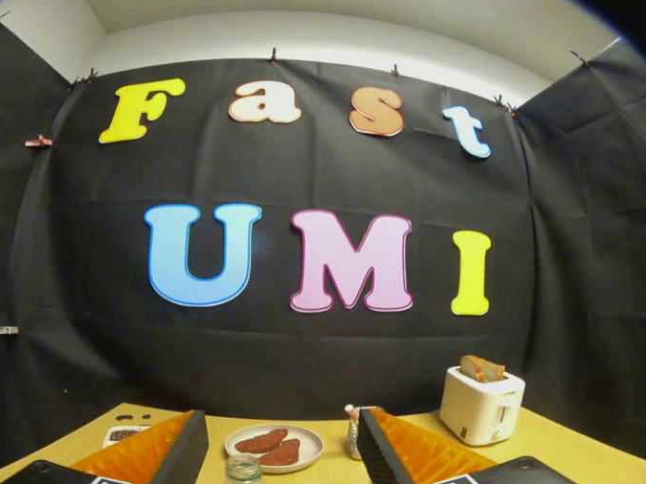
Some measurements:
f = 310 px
The image puts the point at (74,381) at a depth of 24.5 in.
The point at (351,471) lies at a distance from the point at (490,403) of about 12.0 in.
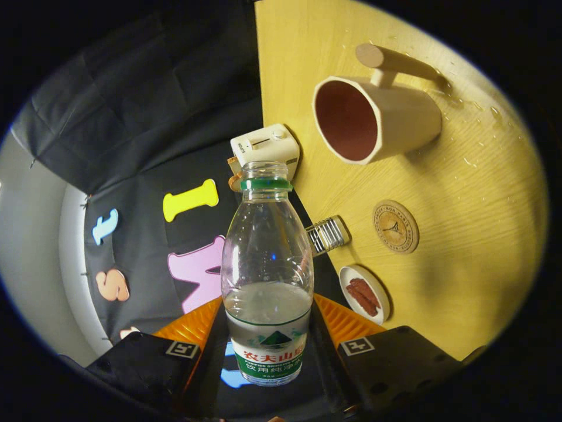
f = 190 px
The image puts the cup at (380,117) at a depth of 3.9 in.
The point at (151,171) lies at a distance from the cup at (380,117) of about 47.5 in.
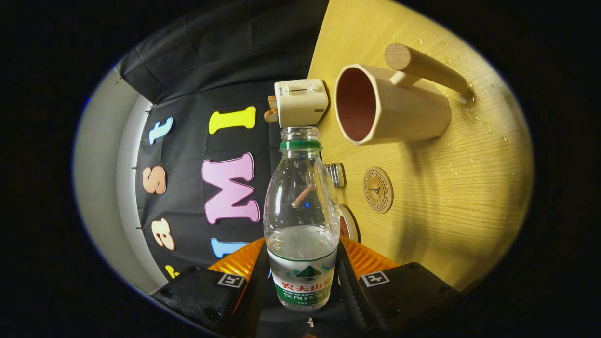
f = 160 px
The image puts the toaster at (301,102) at a depth of 16.4 in.
The point at (356,224) lies at a distance from the bottle at (301,220) of about 13.6 in.
